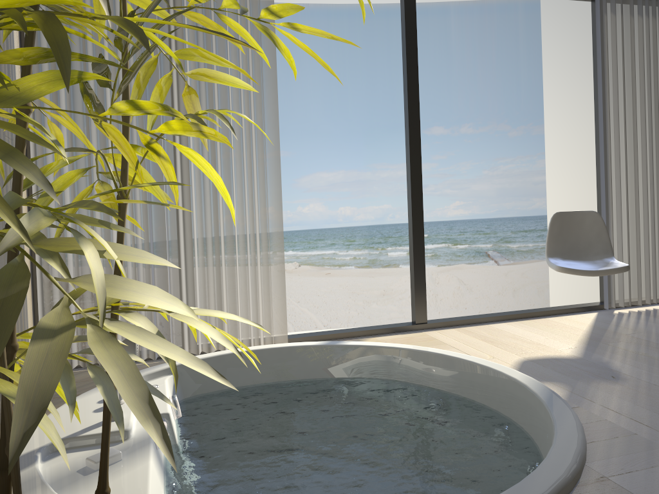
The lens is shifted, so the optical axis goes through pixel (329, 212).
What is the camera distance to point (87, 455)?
1535mm

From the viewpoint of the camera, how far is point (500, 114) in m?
13.9

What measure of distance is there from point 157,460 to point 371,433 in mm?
673

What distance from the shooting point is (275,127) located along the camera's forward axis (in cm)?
300

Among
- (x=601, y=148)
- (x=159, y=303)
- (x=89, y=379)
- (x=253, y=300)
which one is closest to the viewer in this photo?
(x=159, y=303)

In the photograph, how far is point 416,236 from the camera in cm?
337

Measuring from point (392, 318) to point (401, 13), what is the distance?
11.3 metres

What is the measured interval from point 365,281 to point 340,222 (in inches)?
61.2

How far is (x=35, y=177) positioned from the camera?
312 millimetres

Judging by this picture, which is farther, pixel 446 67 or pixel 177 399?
pixel 446 67

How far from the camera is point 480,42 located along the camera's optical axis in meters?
13.9

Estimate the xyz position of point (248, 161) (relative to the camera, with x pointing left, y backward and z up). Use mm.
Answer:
(428, -2995, 269)

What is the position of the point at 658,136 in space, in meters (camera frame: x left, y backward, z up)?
(-2.14, -3.71, 0.50)

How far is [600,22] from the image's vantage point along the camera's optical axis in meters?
3.61

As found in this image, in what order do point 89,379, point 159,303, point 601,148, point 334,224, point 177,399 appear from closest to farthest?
1. point 159,303
2. point 177,399
3. point 89,379
4. point 601,148
5. point 334,224

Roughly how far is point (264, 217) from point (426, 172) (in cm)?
1134

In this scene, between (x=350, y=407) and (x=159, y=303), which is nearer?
(x=159, y=303)

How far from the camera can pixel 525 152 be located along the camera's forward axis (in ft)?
45.5

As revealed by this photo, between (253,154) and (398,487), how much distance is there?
6.13ft

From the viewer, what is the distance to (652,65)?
3.72 meters

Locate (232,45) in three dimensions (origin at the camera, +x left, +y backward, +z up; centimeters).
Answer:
(51, -296, 87)

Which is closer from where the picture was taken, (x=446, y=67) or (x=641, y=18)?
(x=641, y=18)

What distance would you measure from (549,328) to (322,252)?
10567mm
